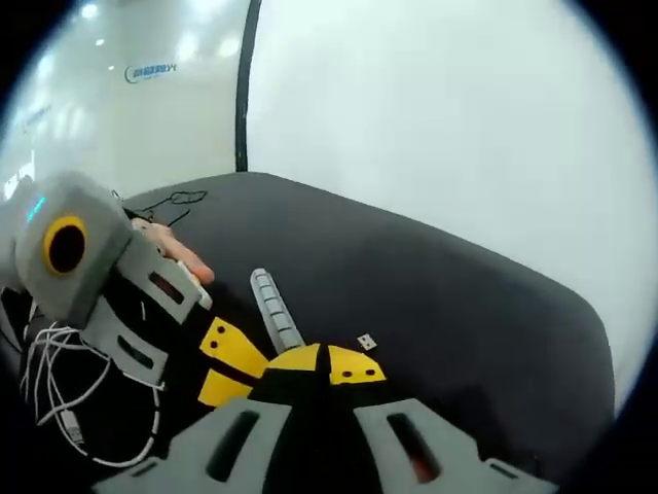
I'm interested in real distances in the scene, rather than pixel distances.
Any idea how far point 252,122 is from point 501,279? About 96.3 centimeters apart.
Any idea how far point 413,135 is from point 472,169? About 12.4 centimeters apart.
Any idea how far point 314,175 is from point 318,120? About 15.3 centimeters apart.
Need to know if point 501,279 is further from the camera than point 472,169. No
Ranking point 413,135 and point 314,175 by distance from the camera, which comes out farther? The more distant is point 314,175.
